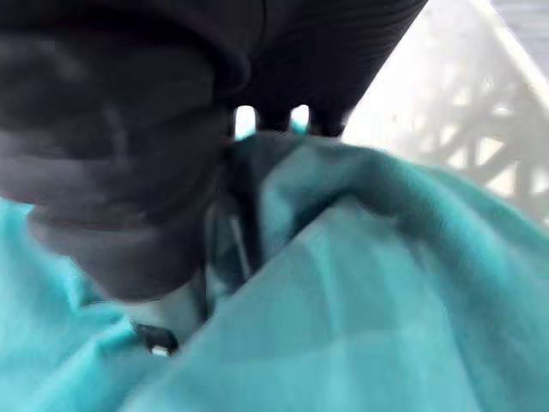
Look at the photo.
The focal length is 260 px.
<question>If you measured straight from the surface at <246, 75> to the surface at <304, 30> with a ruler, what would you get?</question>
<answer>2.9 centimetres</answer>
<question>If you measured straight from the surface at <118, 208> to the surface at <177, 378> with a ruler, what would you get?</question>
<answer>5.0 centimetres</answer>
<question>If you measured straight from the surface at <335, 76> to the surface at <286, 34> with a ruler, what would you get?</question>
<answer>2.7 centimetres</answer>
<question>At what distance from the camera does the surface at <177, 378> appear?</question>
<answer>7.3 centimetres</answer>
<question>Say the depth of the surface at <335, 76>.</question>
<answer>10.3 centimetres</answer>
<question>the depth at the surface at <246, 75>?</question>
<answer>7.6 centimetres</answer>
